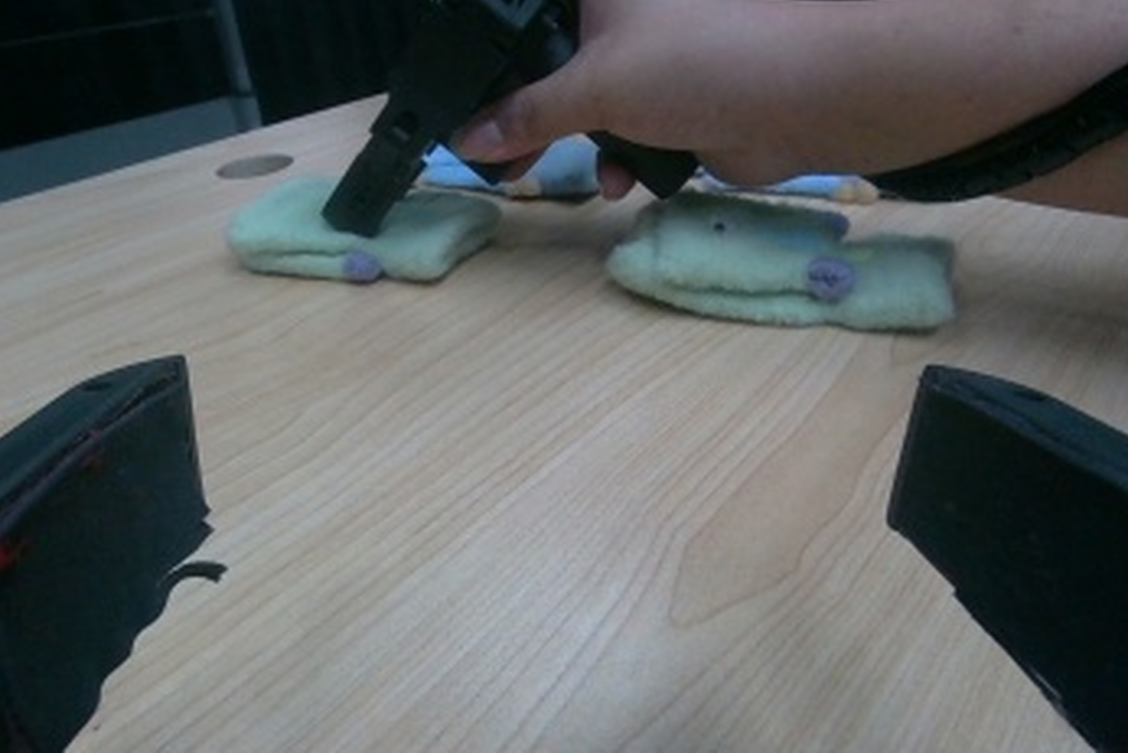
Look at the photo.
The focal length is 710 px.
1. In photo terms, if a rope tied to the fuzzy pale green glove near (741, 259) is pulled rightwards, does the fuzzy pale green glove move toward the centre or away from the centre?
away from the centre
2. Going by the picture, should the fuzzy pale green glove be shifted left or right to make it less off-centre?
left
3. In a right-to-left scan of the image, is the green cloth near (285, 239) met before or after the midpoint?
after
